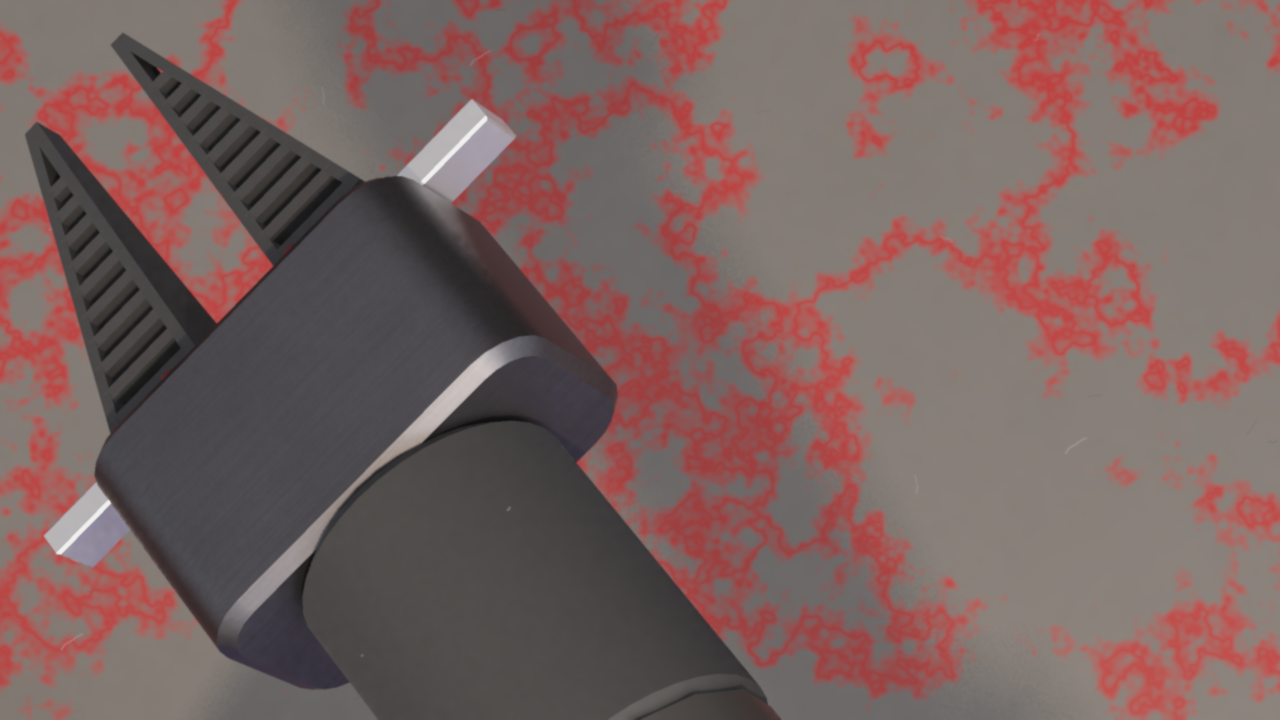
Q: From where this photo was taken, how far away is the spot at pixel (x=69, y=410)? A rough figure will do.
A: 2.1 m
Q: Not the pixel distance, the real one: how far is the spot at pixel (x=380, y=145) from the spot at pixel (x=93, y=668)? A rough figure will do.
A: 0.3 m
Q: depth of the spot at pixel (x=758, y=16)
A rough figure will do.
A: 2.1 m
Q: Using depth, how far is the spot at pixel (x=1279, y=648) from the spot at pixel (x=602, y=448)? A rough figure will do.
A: 0.3 m
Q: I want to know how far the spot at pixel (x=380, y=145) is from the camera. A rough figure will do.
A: 2.1 m
